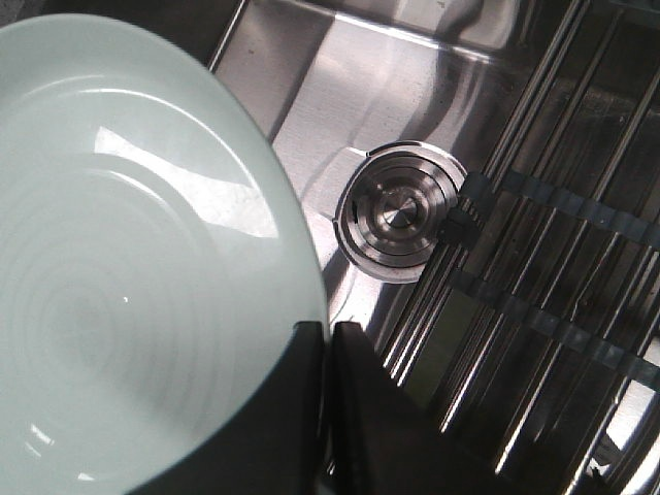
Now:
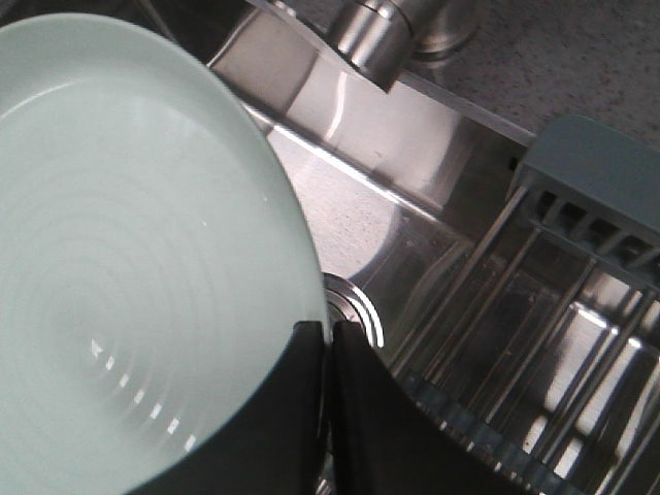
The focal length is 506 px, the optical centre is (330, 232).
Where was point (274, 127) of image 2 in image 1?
[335, 16]
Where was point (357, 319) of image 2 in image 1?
[443, 176]
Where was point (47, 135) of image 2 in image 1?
out of view
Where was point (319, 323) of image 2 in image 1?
on the gripper
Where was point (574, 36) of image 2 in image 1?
out of view
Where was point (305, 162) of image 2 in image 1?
[368, 42]
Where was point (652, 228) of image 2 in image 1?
out of view
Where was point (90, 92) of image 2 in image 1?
out of view
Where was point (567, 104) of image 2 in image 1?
out of view
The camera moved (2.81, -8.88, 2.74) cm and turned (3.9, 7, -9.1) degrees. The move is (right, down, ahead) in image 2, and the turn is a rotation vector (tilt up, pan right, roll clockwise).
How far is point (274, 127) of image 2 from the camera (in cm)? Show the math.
In image 1: (335, 16)
Lens distortion: small
Corrected for the turn = (335, 16) rotated by (-3.9, -7, 9.1) degrees = (305, 54)
Disparity in y = 54 - 127 = -73 px
Pixels from centre = 54 - 232 = -178 px
Depth = (focal length * move down - pixels from centre * move ahead) / disparity = (506 * (-8.88) - (-178) * 2.74) / (-73) = (-4493.28 - (-487.72)) / (-73) = -4005.56 / (-73) = 54.9 cm
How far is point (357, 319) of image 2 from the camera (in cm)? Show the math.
In image 1: (443, 176)
Lens distortion: small
Corrected for the turn = (443, 176) rotated by (-3.9, -7, 9.1) degrees = (384, 225)
Disparity in y = 225 - 319 = -94 px
Pixels from centre = 225 - 232 = -7 px
Depth = (focal length * move down - pixels from centre * move ahead) / disparity = (506 * (-8.88) - (-7) * 2.74) / (-94) = (-4493.28 - (-19.18)) / (-94) = -4474.1 / (-94) = 47.6 cm
